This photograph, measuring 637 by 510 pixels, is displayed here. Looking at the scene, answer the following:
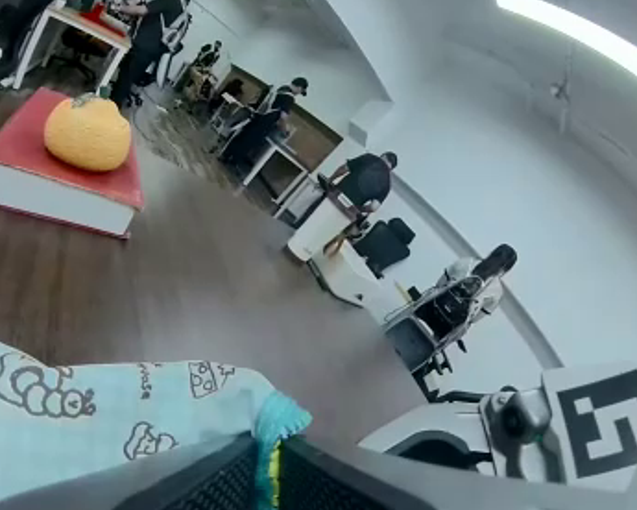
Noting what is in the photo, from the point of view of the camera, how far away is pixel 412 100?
11.342ft

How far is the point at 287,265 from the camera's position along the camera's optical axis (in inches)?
24.52

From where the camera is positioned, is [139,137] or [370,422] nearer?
[370,422]

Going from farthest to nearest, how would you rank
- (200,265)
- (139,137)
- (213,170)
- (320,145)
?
(320,145) → (213,170) → (139,137) → (200,265)

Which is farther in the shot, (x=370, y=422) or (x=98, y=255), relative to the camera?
(x=370, y=422)

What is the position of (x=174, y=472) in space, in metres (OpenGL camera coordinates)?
(-0.041, -0.064, -0.059)

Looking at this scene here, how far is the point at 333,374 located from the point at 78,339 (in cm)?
36.6

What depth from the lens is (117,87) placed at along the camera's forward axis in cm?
228.4

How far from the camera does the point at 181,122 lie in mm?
4044

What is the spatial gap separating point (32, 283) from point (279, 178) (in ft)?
13.938

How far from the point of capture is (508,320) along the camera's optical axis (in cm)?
246.9

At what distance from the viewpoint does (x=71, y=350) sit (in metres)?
0.149

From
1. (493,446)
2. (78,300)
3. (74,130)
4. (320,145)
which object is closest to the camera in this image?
(493,446)

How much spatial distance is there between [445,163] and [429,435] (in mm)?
3453

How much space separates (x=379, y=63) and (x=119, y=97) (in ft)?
9.490

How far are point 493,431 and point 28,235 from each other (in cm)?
40.4

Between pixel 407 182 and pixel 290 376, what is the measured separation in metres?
3.295

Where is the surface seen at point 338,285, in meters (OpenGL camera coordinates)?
(0.054, -0.078, -0.723)

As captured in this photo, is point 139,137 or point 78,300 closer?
point 78,300

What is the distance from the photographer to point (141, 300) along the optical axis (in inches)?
9.49

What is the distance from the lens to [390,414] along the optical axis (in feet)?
1.555

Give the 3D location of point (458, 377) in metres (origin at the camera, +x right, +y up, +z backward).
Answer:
(1.442, -1.167, -2.511)

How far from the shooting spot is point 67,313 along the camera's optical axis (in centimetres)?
16.7
